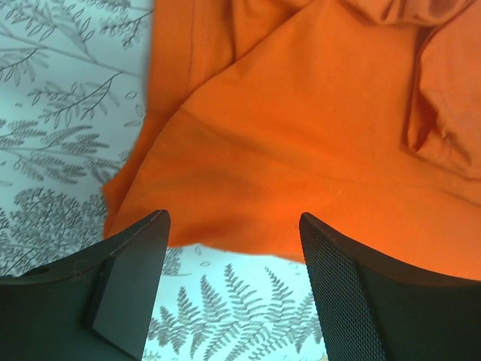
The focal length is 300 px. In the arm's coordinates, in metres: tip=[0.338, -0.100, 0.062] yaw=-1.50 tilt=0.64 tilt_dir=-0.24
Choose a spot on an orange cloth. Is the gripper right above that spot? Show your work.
Orange cloth: pixel (333, 109)
Spot straight below the gripper: (219, 196)
Gap right in the image ~ 0.071 m
Gap up in the image ~ 0.053 m
Image right, in the arm's axes = (cos(yaw), sin(yaw)) = (cos(-1.50), sin(-1.50)) = (0.071, -0.997)
Image up, in the arm's axes = (-sin(yaw), cos(yaw)) = (0.997, 0.071)
Move = gap right * image right + gap up * image up = 0.071 * (0.071, -0.997) + 0.053 * (0.997, 0.071) = (0.058, -0.067) m
Target = tip + move = (0.338, -0.100) + (0.058, -0.067) = (0.396, -0.167) m
Distance to move = sqrt(0.058**2 + (-0.067)**2) = 0.089 m
Lined up (within 0.02 m)? 0.089 >= 0.02, so no
